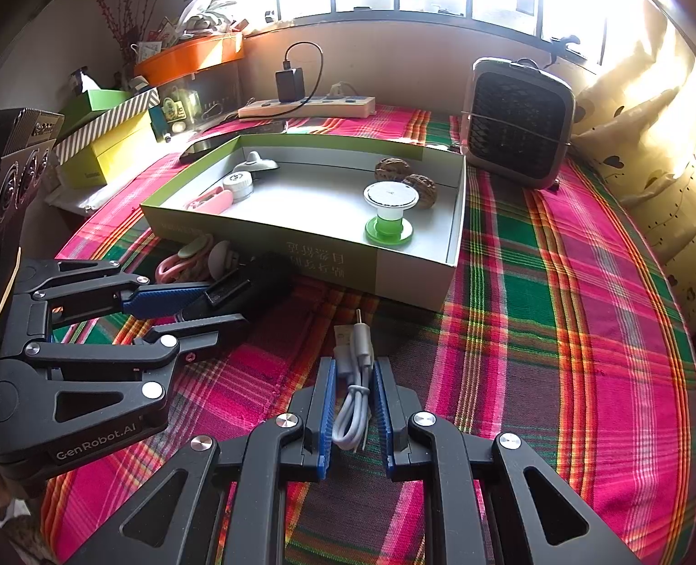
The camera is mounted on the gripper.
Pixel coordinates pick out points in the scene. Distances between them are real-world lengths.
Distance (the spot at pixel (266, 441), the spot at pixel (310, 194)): 8 inches.
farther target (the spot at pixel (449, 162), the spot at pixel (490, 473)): The spot at pixel (449, 162).
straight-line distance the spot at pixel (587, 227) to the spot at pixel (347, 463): 12 inches.
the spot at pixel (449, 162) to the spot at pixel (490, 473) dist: 9 inches.
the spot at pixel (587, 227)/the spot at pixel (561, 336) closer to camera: The spot at pixel (561, 336).
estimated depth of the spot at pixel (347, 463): 4 inches.
